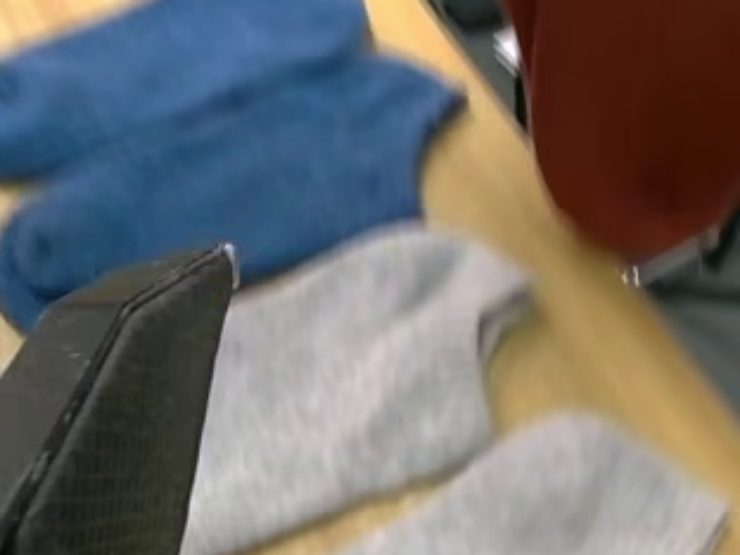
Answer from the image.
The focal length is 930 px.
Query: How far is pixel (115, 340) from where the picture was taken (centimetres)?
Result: Its depth is about 7.8 centimetres.
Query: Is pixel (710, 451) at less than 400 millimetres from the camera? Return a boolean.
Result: True
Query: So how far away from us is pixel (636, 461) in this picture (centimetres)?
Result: Close to 27.4 centimetres.
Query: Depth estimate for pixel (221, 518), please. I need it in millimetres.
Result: Its depth is about 275 millimetres.
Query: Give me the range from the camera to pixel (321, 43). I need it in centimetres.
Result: Roughly 40.3 centimetres.
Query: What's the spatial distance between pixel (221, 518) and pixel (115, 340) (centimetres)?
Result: Just about 20.7 centimetres.
